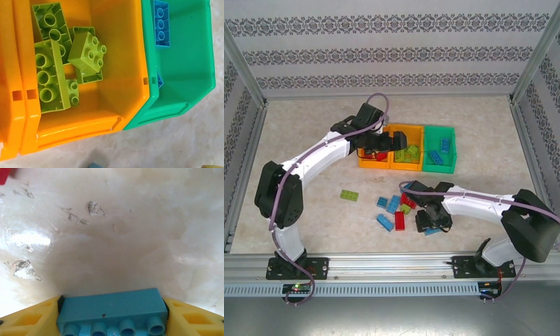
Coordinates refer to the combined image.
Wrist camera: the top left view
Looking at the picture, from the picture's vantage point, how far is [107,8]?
0.781 ft

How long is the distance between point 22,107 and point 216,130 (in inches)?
16.07

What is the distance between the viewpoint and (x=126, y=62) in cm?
22.2

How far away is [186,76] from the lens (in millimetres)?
308

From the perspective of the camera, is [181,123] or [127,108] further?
[181,123]

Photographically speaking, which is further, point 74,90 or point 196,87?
point 196,87

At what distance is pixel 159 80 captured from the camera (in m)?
0.306

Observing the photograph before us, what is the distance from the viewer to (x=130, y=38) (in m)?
0.214

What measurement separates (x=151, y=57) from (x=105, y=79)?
0.062 meters

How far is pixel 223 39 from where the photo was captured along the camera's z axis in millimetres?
464

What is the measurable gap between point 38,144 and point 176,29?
0.797 feet

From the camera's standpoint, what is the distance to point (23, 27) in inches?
5.61

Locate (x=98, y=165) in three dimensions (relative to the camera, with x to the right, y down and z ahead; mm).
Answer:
(-16, 98, 249)

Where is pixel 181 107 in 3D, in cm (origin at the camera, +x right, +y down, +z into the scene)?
(9.7, 3.4, 30.7)

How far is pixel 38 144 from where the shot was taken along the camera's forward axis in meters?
0.179

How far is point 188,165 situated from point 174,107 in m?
0.150

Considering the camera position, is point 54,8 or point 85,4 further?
point 85,4
